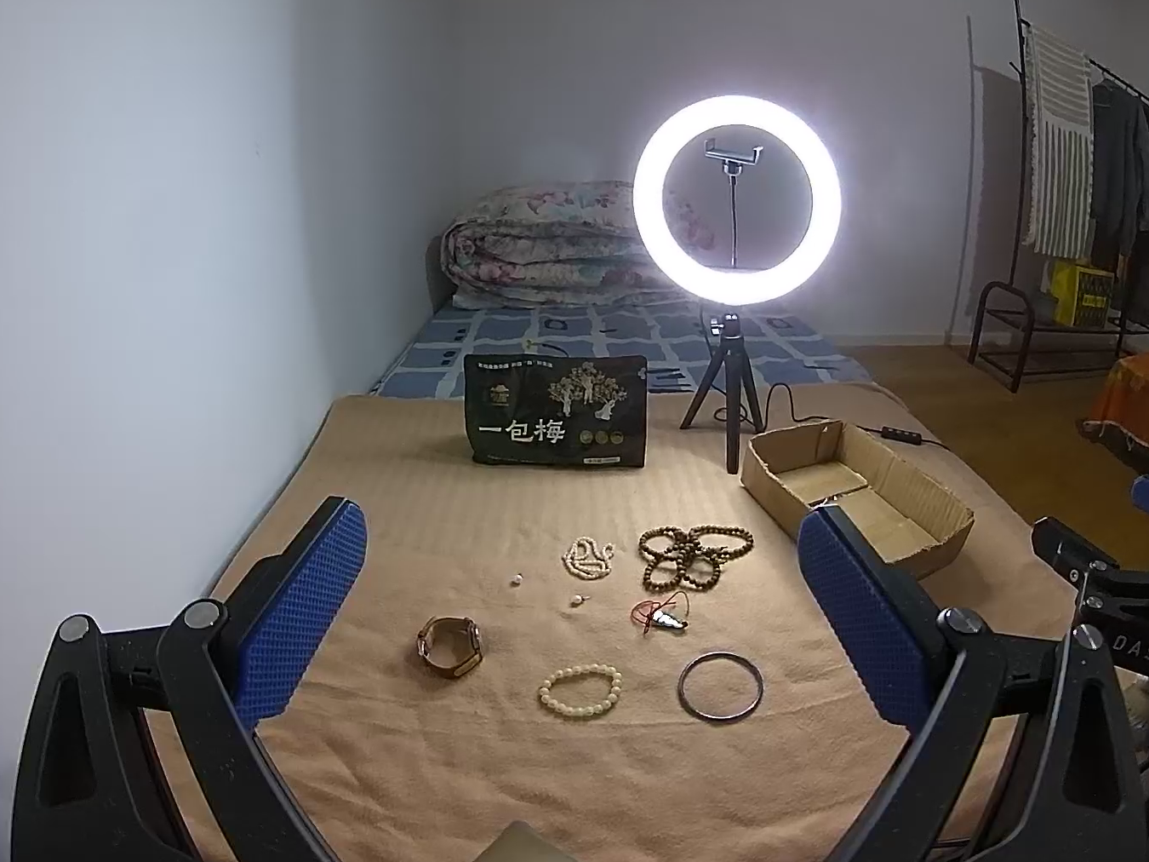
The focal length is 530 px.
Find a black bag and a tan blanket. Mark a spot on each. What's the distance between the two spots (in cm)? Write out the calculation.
Black bag: at (530, 408), depth: about 66.8 cm
Tan blanket: at (407, 766), depth: about 28.2 cm
Difference in the image plane: about 24.3 cm
Depth difference = 66.8 - 28.2 = 38.6 cm
Straight-line distance = sqrt(difference in the image plane^2 + depth difference^2) = sqrt(24.3^2 + 38.6^2) = 45.6 cm
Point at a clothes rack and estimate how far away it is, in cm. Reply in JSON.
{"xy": [1022, 354], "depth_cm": 146.3}
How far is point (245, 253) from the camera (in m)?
0.543
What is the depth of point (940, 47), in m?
1.546
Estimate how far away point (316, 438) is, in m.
0.730
